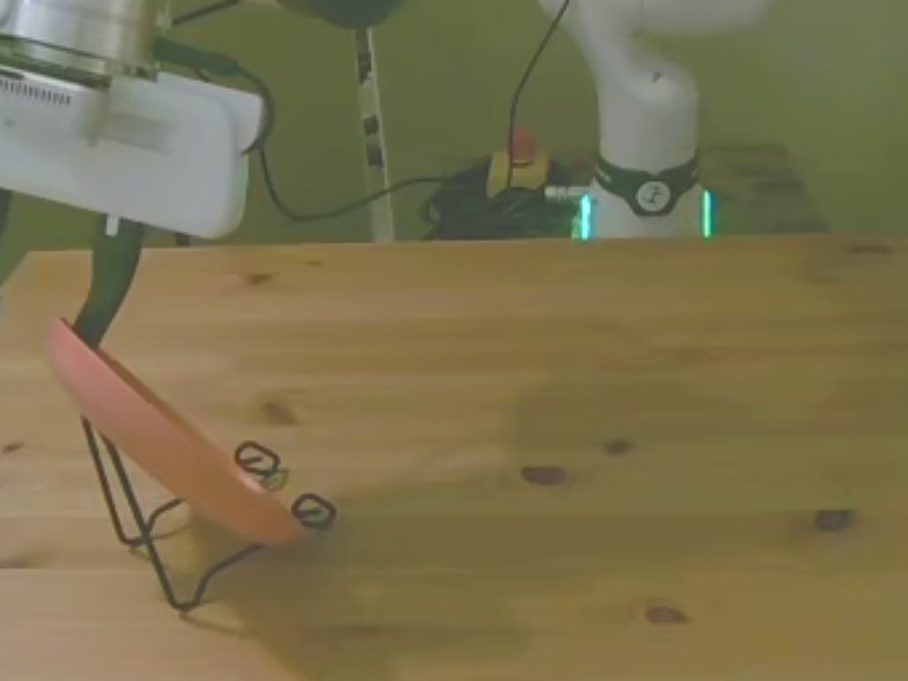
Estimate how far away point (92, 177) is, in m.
0.542
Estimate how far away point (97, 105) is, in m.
0.538
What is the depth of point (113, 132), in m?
0.538
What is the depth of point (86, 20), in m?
0.507
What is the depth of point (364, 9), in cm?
54.7
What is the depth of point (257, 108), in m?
0.548
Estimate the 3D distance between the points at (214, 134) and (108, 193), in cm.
6.6
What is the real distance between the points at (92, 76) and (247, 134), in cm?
8.1
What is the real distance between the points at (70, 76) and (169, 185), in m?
0.071
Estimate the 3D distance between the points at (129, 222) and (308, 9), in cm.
14.9
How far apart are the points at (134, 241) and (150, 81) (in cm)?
8.7
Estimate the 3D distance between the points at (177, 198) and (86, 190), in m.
0.048
